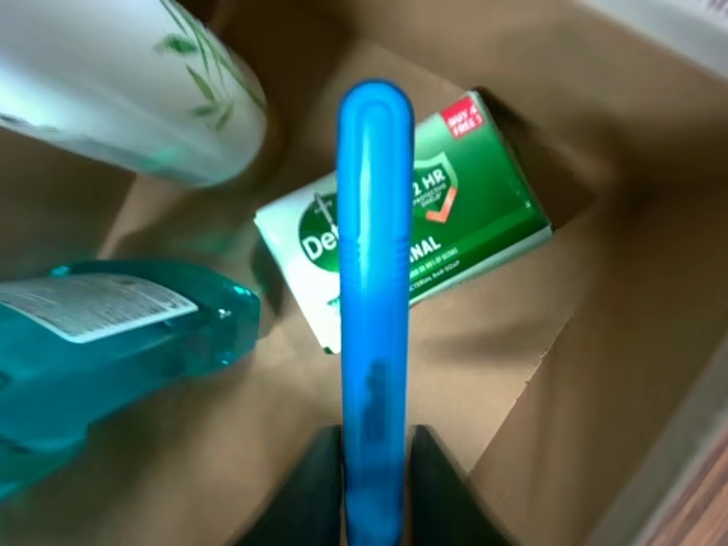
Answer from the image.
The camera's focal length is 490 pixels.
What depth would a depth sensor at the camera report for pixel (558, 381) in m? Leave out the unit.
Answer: 0.163
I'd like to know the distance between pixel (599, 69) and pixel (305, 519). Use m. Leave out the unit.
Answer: 0.113
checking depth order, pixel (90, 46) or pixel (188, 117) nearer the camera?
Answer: pixel (90, 46)
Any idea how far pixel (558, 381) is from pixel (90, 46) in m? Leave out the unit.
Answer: 0.156
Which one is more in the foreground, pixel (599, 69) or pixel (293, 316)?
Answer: pixel (599, 69)
